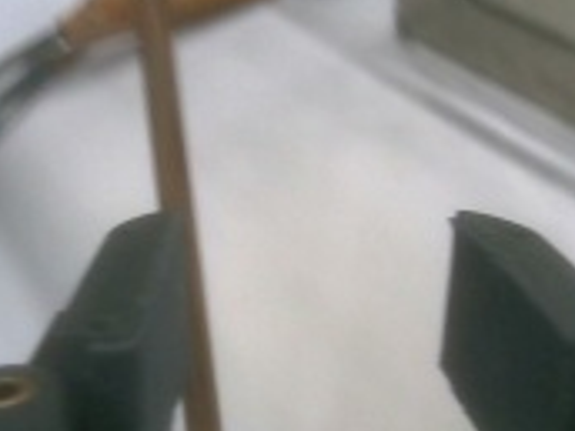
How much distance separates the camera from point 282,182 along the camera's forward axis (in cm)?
24.4

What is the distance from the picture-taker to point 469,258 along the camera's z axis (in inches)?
3.63

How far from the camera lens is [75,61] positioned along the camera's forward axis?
0.294 metres

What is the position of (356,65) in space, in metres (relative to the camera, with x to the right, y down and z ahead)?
(0.026, -0.058, 0.284)

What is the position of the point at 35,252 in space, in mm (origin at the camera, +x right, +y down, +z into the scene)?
(-81, 12, 230)

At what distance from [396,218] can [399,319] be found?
37 mm

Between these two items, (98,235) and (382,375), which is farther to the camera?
(98,235)

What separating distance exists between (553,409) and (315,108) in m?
0.204

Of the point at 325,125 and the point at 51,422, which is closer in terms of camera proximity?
the point at 51,422

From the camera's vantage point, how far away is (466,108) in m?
0.264

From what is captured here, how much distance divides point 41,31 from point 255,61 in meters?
0.100

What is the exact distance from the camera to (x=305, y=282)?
0.710ft

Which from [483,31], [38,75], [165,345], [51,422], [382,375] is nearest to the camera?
[51,422]

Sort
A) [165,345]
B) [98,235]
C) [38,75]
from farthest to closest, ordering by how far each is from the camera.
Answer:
[38,75] → [98,235] → [165,345]

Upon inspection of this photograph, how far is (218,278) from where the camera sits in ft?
0.718

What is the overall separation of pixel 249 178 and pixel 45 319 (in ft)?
0.265

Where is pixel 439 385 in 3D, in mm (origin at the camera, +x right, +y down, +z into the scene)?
(39, 45, 192)

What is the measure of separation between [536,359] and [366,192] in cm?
16.4

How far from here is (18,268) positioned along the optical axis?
22.5 cm

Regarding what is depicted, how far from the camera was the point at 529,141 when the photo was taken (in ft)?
0.822

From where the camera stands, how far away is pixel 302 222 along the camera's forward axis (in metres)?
0.233

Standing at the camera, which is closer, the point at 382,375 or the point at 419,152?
the point at 382,375
